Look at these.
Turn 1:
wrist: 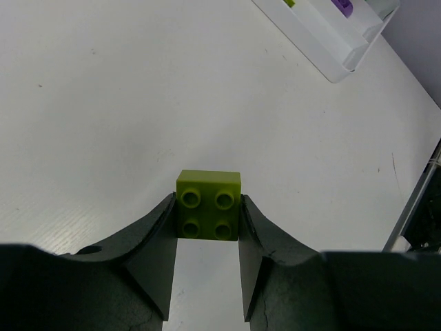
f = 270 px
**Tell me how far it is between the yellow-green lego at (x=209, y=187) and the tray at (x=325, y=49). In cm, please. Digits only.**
44.1

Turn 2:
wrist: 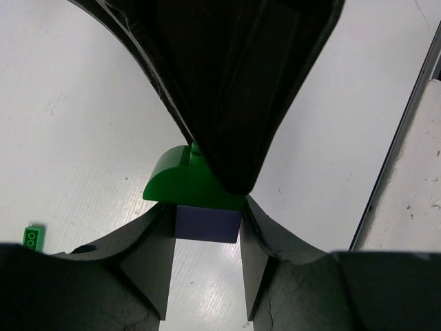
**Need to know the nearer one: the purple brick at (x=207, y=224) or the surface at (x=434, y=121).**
purple brick at (x=207, y=224)

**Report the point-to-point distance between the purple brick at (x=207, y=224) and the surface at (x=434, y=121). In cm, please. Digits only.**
35.6

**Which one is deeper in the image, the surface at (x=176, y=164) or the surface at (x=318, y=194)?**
surface at (x=318, y=194)

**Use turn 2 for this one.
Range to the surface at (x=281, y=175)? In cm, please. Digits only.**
32.3

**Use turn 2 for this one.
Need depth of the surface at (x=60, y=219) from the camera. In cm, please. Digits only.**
29.9

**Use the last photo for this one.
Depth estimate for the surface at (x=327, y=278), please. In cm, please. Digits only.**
4.2

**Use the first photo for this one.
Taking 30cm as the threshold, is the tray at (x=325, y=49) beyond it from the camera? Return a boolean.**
True

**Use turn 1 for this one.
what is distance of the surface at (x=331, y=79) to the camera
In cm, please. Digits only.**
50.2

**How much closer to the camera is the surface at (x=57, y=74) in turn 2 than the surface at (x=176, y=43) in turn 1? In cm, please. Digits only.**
10.9

